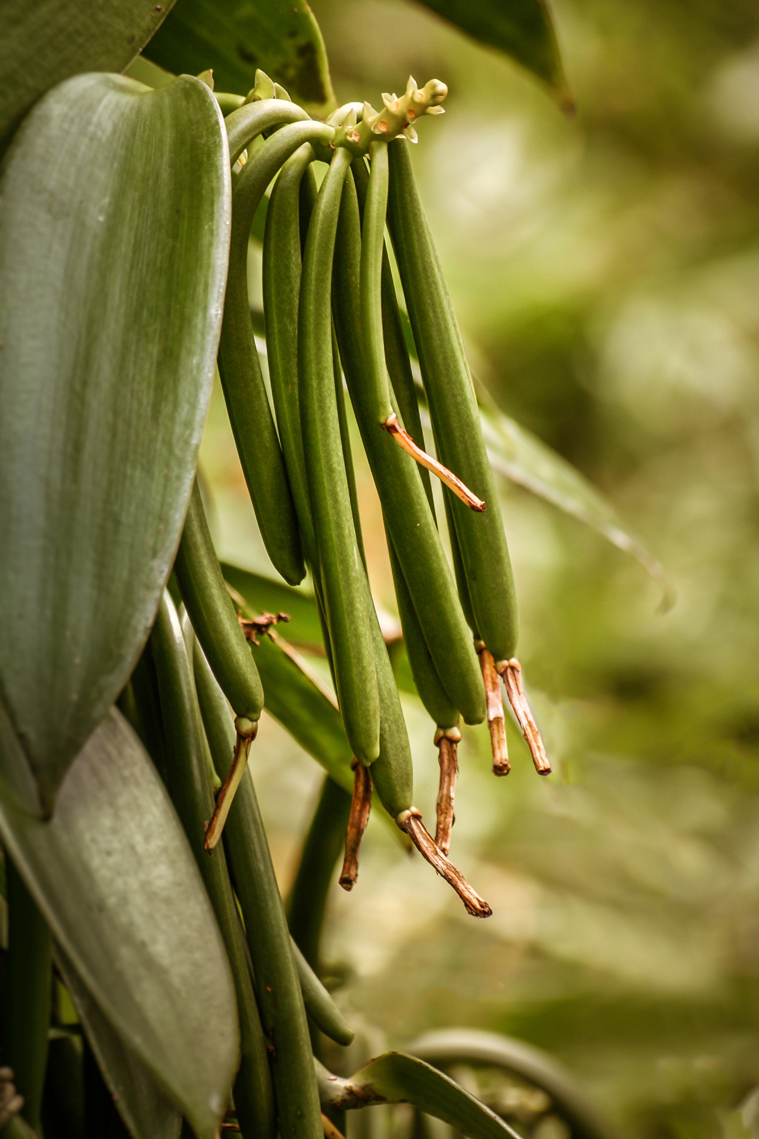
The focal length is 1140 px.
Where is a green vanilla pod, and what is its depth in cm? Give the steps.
Location: (334, 481)
Endpoints: (334, 153), (357, 759)
Span in the image = sqrt((357 - 334)**2 + (759 - 153)**2) = 606 px
True span ~ 15.5 cm
Depth = focal length * true span / span in the image = 1140 * 15.5 / 606 = 29.2 cm
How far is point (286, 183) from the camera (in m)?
0.305
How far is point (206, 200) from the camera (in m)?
0.267
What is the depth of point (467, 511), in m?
0.302
